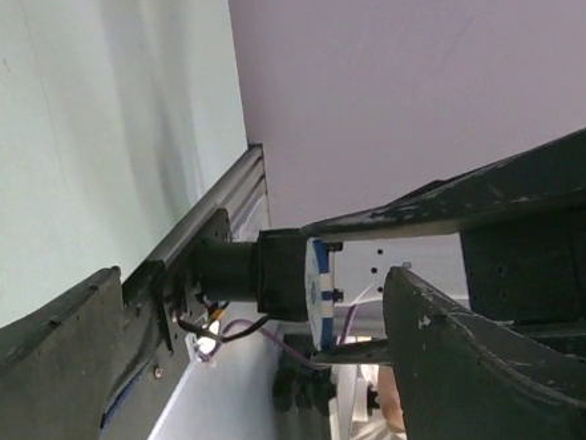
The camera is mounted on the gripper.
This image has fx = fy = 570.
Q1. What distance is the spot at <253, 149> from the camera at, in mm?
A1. It's roughly 836 mm from the lens.

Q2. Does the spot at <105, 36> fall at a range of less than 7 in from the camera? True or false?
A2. False.

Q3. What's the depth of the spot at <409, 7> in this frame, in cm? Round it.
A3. The spot at <409, 7> sits about 74 cm away.

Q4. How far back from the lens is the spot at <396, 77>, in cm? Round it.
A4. 78 cm or so.

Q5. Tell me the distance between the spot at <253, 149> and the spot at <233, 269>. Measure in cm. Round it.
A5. It comes to 31 cm.

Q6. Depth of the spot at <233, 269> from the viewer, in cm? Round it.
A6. Close to 57 cm.

